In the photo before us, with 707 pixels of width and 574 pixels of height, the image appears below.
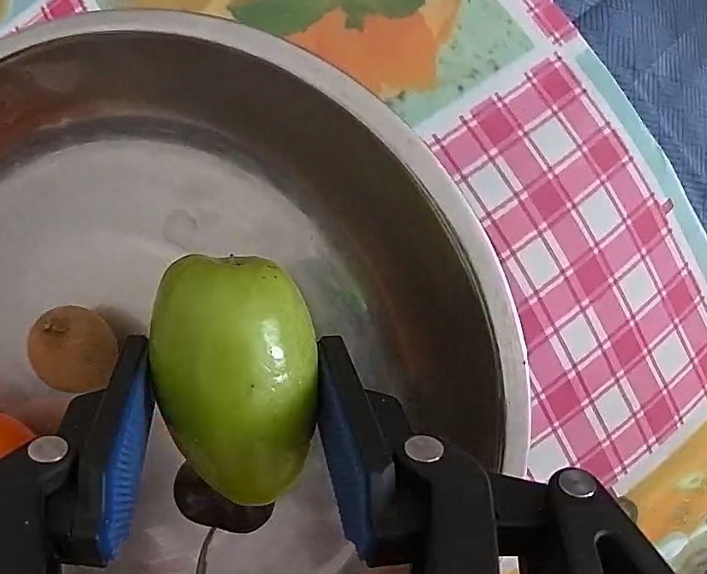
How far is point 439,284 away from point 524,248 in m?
0.038

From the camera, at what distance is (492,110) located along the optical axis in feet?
0.491

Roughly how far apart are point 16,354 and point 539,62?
19.6 centimetres

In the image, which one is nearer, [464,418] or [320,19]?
[464,418]

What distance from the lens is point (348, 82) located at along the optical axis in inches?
4.62

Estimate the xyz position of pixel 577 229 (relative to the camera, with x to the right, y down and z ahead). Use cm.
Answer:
(6.8, -1.5, 14.9)

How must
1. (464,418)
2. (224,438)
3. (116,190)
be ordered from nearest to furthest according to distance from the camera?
(224,438)
(464,418)
(116,190)

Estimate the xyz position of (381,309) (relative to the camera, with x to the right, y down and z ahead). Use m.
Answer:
(0.008, 0.006, 0.143)

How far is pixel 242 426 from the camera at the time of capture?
0.325 ft

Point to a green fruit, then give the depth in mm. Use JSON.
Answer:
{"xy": [236, 373], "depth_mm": 98}

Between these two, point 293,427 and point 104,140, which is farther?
point 104,140

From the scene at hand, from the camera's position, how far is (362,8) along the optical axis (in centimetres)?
15.1

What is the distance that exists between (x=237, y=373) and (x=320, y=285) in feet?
0.174

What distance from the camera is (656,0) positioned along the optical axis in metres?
0.152

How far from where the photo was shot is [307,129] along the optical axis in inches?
5.08

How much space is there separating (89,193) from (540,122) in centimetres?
14.3

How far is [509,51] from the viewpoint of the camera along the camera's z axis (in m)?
0.150

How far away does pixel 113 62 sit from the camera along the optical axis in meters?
0.127
